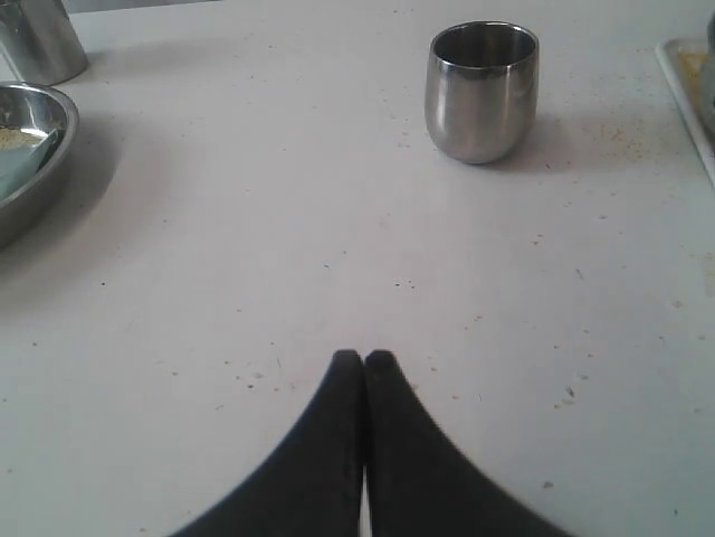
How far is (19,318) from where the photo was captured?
1.011 ft

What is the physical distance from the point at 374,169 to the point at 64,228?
21.1cm

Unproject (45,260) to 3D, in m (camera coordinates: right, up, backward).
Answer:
(-0.192, -0.010, -0.345)

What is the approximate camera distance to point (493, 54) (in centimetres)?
37.2

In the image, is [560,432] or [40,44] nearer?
[560,432]

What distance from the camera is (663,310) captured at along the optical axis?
27.6cm

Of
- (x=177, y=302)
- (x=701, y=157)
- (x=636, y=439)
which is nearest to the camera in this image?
(x=636, y=439)

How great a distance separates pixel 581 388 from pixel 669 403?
0.116 ft

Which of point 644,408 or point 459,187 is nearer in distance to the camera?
point 644,408

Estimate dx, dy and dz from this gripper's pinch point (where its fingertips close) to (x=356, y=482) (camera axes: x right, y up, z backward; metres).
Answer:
(-0.001, 0.000, 0.047)

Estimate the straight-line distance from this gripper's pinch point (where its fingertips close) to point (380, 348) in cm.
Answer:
15.3

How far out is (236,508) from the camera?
6.4 cm

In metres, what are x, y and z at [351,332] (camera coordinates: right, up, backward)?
(-0.002, -0.045, -0.280)

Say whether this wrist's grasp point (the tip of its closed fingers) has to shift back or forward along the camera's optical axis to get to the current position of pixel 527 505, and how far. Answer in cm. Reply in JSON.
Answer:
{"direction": "forward", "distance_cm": 9.2}

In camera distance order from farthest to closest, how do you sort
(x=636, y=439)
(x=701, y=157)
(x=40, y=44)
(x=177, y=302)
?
(x=40, y=44), (x=701, y=157), (x=177, y=302), (x=636, y=439)

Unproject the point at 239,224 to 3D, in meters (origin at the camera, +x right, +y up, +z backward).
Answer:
(-0.075, 0.013, -0.354)

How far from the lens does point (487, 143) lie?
35.6 centimetres

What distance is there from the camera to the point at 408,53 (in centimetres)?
51.8

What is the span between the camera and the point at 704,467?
8.51 inches

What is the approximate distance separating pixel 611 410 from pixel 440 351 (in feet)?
0.251

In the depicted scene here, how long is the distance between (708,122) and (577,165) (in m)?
0.092

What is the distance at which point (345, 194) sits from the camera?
368mm

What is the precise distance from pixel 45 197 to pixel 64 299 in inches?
3.55

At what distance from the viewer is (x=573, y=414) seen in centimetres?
23.7

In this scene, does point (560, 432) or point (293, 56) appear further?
point (293, 56)

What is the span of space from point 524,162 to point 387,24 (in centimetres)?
27.4

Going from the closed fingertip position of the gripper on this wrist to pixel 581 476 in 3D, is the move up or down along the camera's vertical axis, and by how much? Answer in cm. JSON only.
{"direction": "down", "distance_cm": 5.9}
